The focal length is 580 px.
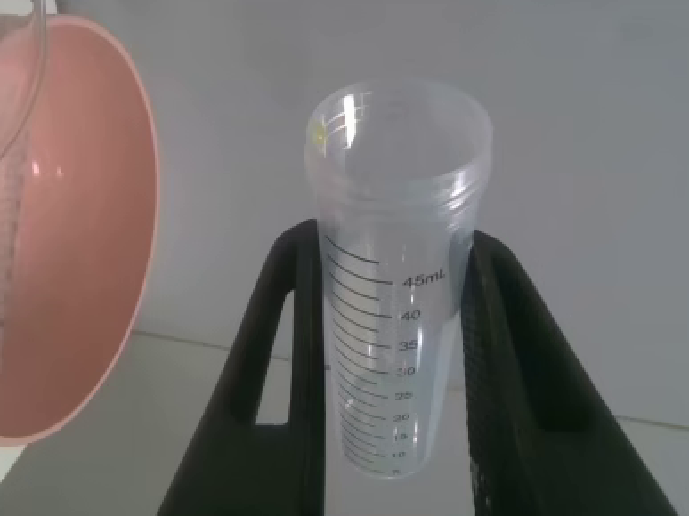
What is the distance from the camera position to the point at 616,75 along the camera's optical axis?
28.4 centimetres

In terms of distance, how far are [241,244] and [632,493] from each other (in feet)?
1.045

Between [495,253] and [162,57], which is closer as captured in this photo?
[495,253]

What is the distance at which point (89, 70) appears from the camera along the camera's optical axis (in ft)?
0.729

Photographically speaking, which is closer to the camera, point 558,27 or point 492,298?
point 492,298

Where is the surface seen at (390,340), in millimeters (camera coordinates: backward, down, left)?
(-122, 18, -10)

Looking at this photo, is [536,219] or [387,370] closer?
[387,370]

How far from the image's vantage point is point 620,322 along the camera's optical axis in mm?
369

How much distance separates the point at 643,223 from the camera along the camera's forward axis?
1.075 ft

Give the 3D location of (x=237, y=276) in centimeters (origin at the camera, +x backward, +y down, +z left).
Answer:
(-38.5, 1.3, 7.1)

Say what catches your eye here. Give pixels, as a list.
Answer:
- clear graduated test tube [396,283]

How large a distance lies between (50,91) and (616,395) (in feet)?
1.283

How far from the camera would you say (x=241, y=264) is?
379mm

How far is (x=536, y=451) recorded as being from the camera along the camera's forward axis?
0.246ft

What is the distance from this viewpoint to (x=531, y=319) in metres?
0.097

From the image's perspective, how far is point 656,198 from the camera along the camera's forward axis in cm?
31.8

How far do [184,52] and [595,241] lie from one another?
25.2cm

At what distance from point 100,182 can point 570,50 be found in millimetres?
230
